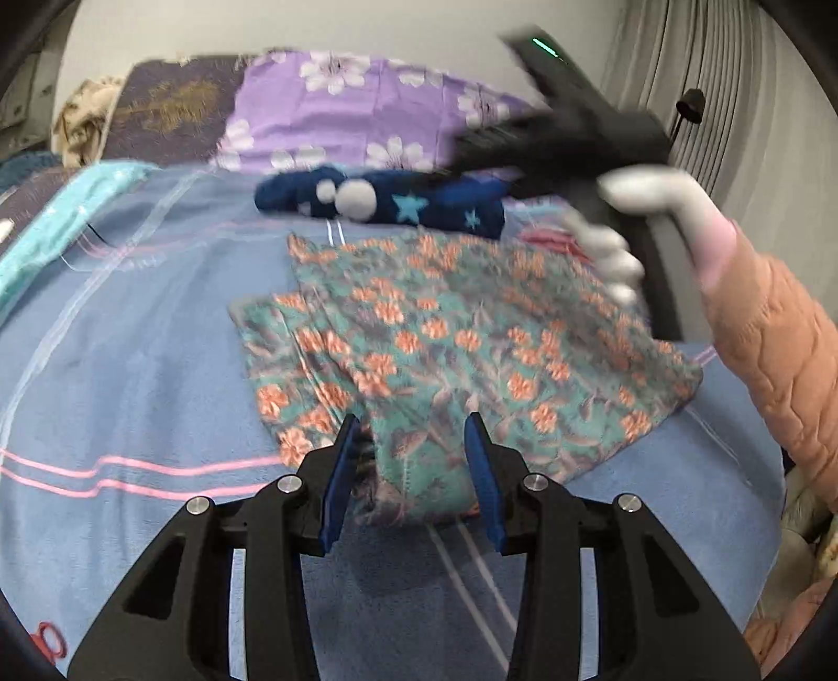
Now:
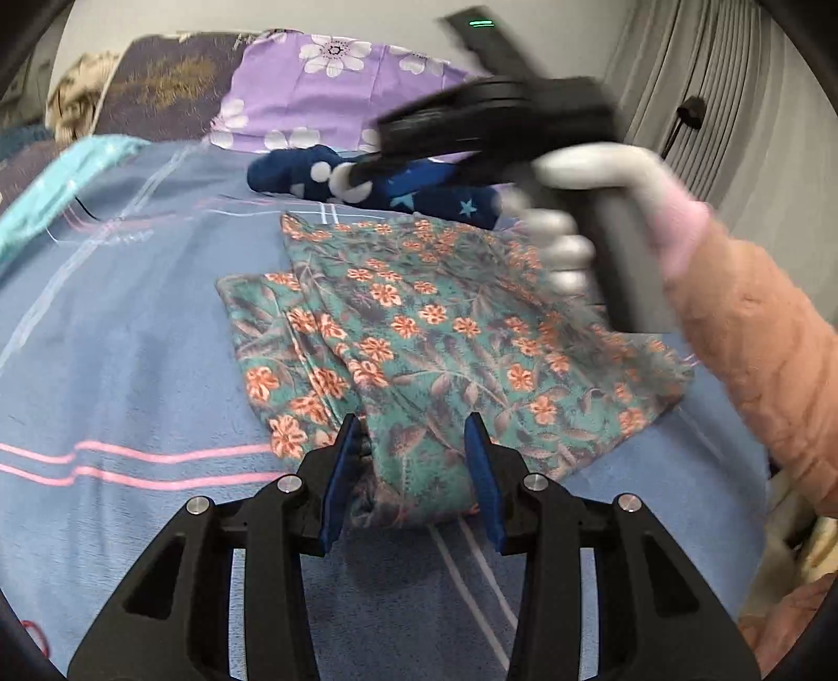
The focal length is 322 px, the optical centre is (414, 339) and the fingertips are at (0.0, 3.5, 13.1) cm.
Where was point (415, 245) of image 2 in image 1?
[419, 261]
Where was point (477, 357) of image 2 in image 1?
[478, 369]
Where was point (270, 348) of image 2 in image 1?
[280, 367]
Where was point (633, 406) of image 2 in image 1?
[638, 410]
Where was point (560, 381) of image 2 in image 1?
[561, 388]
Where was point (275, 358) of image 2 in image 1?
[284, 377]
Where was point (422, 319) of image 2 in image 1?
[424, 334]
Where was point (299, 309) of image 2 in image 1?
[306, 329]
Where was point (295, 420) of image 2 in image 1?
[301, 431]
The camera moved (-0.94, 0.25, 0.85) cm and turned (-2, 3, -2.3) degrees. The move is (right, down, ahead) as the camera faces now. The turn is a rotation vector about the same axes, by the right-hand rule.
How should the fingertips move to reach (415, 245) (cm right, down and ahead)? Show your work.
Same point in image 1: (419, 261)
Lens distortion: too large to triangulate
Estimated depth ≈ 29.3 cm
Right of the camera ≈ 0.1 cm
Down from the camera ≈ -8.9 cm
Offset = (right, down, depth) − fingertips = (0.1, -8.9, 29.3) − (0.0, 3.5, 13.1) = (0.1, -12.4, 16.2) cm
Would closing now pinch that exact spot? no
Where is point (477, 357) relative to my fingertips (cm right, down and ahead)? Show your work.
Same point in image 1: (478, 369)
Lens distortion: small
Corrected for the turn = (478, 369) rotated by (2, -3, 2.3) degrees = (459, 360)
Parallax in x = 459 − 477 = -18 px
Pixels from centre = 459 − 414 = 45 px
Depth = (focal length × move right − pixels from centre × move ahead) / parallax = (322 × (-0.94) − 45 × 0.85) / (-18) = (-302.68 − 38.25) / (-18) = -340.93 / (-18) = 18.9 cm
Right of the camera = (x − centre x) × depth / focal length = (477 − 414) × 18.9 / 322 = 3.7 cm
Down from the camera = (y − centre y) × depth / focal length = (357 − 339) × 18.9 / 322 = 1.1 cm
Offset = (right, down, depth) − fingertips = (3.7, 1.1, 18.9) − (0.0, 3.5, 13.1) = (3.7, -2.4, 5.8) cm
Would closing now pinch that exact spot? no
